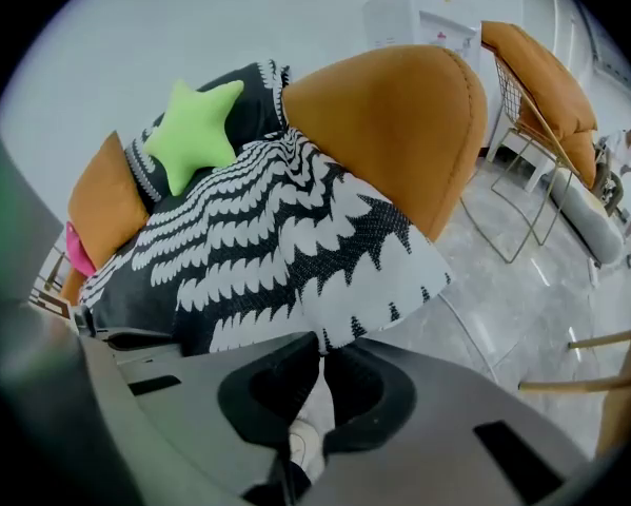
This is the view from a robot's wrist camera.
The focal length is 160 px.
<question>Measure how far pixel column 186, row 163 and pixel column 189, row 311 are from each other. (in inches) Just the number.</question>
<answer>17.7</answer>
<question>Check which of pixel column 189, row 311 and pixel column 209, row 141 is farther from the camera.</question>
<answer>pixel column 209, row 141</answer>
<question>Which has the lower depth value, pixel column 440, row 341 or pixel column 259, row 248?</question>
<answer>pixel column 259, row 248</answer>
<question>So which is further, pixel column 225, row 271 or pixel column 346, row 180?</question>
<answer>pixel column 225, row 271</answer>
